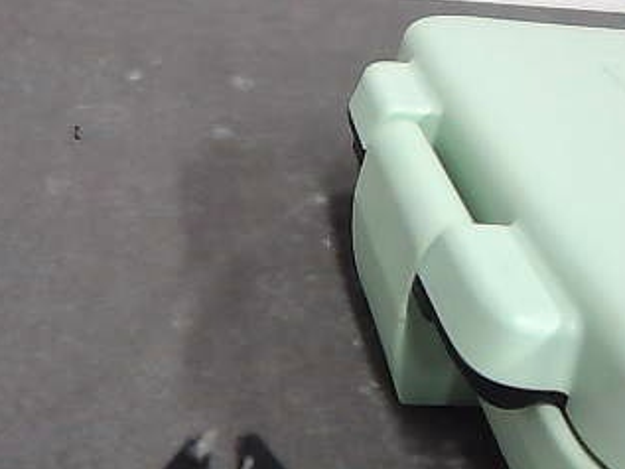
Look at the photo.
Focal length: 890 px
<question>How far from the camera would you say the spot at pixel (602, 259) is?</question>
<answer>0.241 meters</answer>
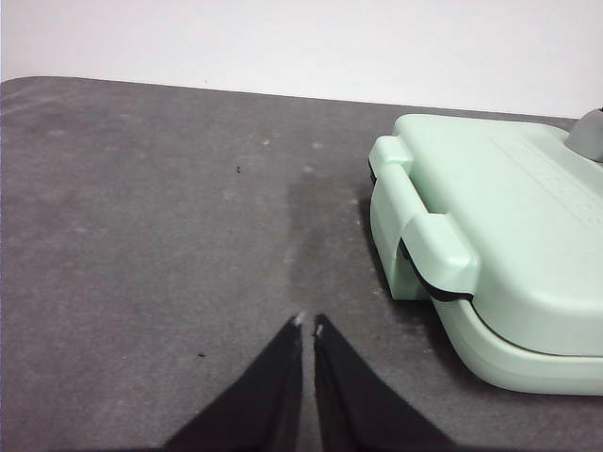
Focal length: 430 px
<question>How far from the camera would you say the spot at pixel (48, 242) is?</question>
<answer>0.321 meters</answer>
